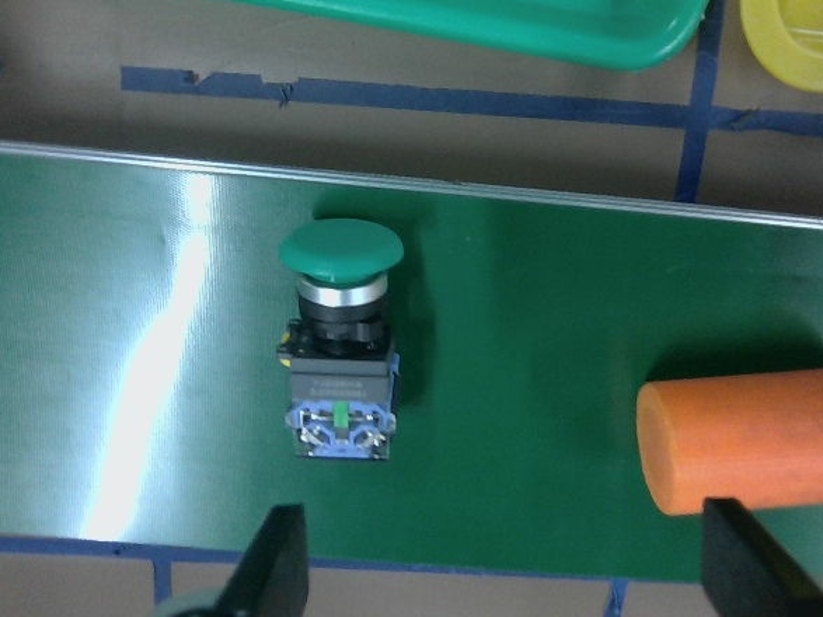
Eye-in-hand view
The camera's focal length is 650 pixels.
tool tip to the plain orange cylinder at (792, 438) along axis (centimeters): 5.5
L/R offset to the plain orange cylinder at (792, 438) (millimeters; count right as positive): 100
